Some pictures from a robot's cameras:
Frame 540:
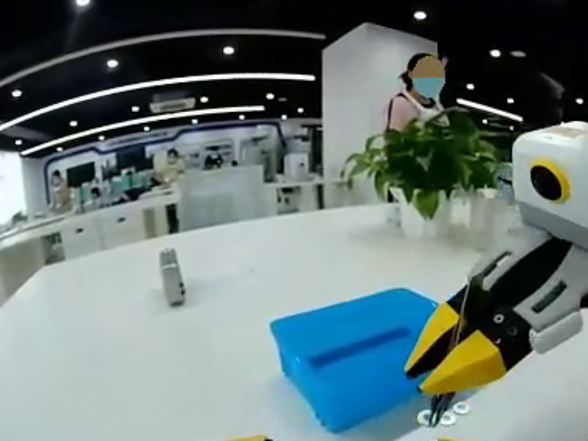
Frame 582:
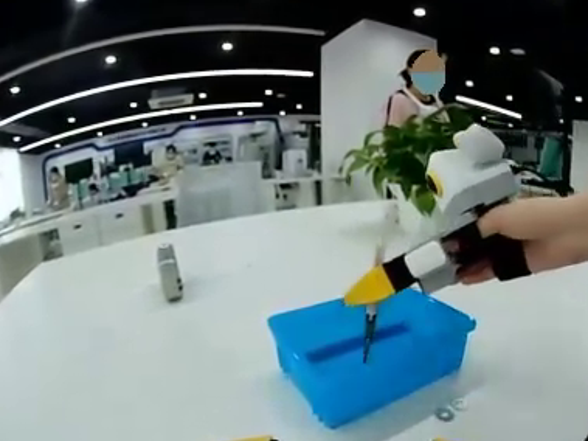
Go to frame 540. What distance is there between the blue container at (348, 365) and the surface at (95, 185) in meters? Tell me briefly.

Approximately 5.57m.

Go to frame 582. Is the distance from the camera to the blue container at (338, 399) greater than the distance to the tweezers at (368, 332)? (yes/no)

No

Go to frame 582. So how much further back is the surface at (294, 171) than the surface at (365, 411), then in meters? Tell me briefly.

The surface at (294, 171) is 3.26m farther back.

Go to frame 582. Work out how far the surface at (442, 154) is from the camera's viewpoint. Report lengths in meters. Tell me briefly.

The camera is 0.26m from the surface at (442, 154).

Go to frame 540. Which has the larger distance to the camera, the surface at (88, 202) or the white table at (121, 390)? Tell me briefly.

Farther: the surface at (88, 202)

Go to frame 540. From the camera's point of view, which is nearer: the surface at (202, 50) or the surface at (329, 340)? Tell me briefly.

The surface at (329, 340), it seems.

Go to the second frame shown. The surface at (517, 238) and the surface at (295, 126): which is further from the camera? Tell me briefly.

The farther one is the surface at (295, 126).

